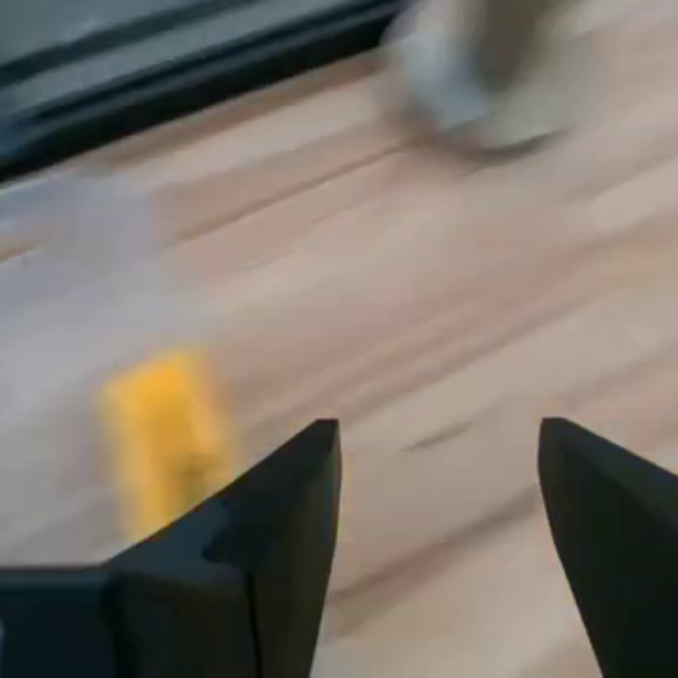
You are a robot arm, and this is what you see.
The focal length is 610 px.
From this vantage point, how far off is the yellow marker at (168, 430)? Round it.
Looks like 23 cm.
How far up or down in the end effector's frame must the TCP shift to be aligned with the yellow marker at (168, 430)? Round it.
Move 6 cm down.
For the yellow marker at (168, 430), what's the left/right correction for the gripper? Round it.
Just about 10 cm to the left.
